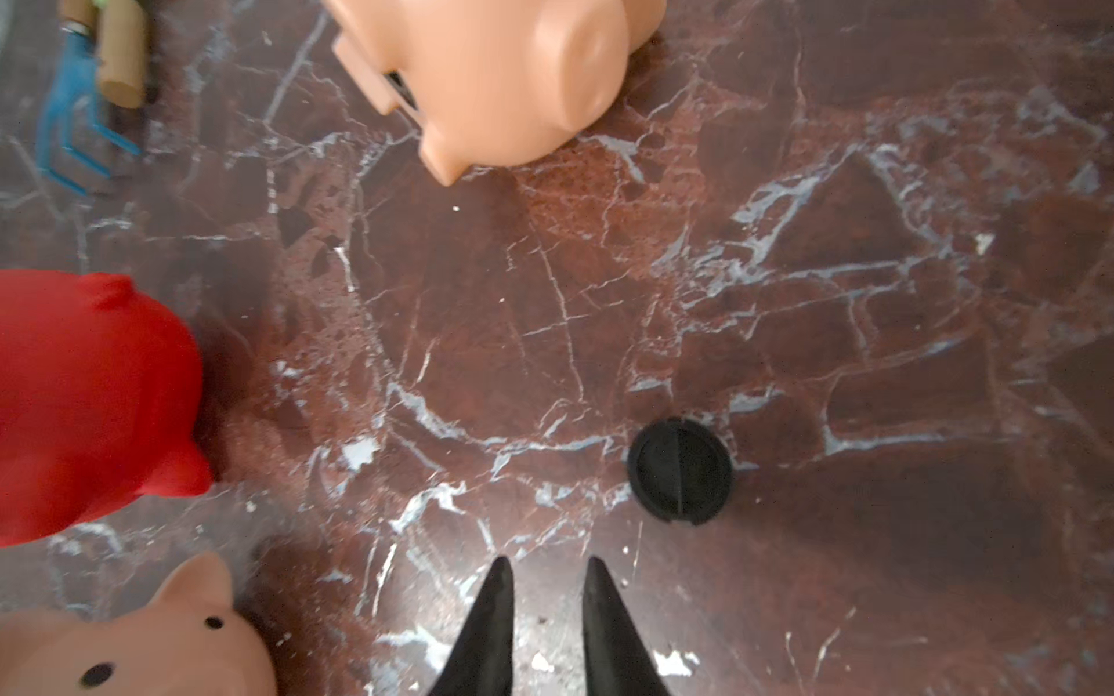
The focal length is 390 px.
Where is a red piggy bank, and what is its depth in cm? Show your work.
Position in the image: (98, 354)
Endpoints: (105, 274), (105, 514)
Size in the image = 514 - 274 = 240 px
Actual size ~ 10.8 cm
Distance from the camera = focal length * actual size / size in the image = 390 * 10.8 / 240 = 17.6 cm
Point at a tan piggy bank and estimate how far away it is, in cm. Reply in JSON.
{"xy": [505, 73], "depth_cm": 11.1}
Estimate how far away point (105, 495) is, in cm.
18.5
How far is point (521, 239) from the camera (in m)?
0.177
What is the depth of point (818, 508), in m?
0.131
